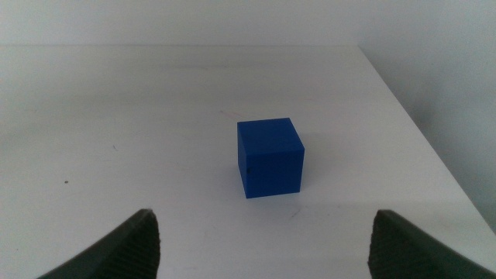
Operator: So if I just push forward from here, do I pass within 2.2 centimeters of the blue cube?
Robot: nope
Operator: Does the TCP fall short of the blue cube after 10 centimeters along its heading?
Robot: yep
